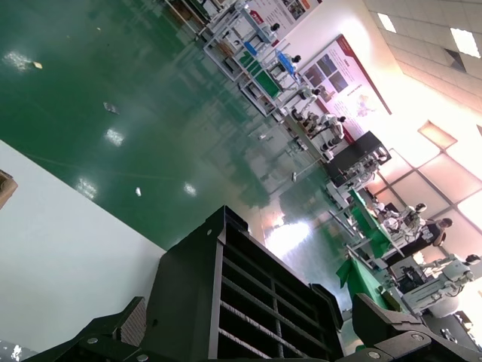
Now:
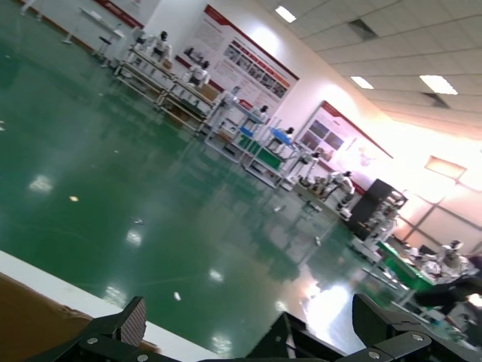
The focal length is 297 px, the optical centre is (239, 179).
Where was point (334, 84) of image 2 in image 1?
[357, 17]
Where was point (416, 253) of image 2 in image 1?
[382, 208]
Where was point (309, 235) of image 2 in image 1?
[288, 171]
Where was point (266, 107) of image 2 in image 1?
[277, 26]
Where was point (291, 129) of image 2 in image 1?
[298, 57]
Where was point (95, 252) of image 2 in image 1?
[56, 129]
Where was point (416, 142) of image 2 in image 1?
[419, 102]
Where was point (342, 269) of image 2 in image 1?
[310, 208]
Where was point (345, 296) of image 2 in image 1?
[306, 232]
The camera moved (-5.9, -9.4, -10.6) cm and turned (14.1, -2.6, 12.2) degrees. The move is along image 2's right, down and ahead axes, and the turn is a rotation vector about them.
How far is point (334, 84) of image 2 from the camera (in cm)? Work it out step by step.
Match in image 1: (357, 17)
Lens distortion: small
Without the rotation = (357, 17) rotated by (-14.1, 2.6, -12.2) degrees = (333, 80)
Parallax in y = 80 − 84 = -4 px, too small to triangulate
Estimated depth ≈ 800.5 cm
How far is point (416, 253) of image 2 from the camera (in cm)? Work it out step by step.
Match in image 1: (382, 208)
Lens distortion: small
Without the rotation = (382, 208) rotated by (-14.1, 2.6, -12.2) degrees = (417, 251)
Parallax in y = 251 − 253 = -2 px, too small to triangulate
Estimated depth ≈ 598.0 cm
